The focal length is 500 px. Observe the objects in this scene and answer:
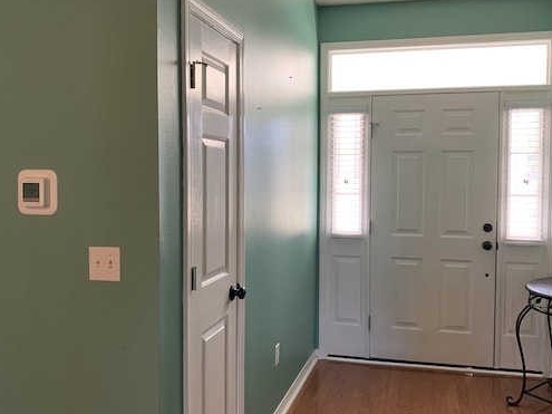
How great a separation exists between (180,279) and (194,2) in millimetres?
969

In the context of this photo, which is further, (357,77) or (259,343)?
(357,77)

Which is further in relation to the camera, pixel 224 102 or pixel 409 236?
pixel 409 236

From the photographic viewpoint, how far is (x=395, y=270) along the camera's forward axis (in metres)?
3.75

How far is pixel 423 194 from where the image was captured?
365 cm

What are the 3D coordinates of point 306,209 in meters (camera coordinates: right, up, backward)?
(0.21, -0.02, -3.53)

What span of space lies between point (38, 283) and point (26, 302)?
81 mm

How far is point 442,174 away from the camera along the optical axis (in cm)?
360

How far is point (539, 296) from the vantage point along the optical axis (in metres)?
2.89

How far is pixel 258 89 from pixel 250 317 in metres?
1.13

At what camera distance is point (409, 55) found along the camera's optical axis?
3.69m

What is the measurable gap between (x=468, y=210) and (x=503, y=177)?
1.09 ft

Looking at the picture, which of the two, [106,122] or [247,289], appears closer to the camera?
[106,122]

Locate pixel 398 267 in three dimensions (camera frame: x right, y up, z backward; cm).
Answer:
(93, -45, -374)

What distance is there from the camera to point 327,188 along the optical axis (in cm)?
382

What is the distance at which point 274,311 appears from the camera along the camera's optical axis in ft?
9.36

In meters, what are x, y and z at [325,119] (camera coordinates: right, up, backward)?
(0.38, 0.67, -3.80)

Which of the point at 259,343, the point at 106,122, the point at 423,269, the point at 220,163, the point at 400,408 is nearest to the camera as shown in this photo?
the point at 106,122

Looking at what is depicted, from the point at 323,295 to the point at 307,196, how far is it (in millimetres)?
844

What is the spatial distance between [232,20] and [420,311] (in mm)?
2578

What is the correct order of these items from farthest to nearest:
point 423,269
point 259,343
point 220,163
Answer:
1. point 423,269
2. point 259,343
3. point 220,163

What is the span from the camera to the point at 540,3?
11.1 ft

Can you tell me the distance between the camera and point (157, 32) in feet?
5.13
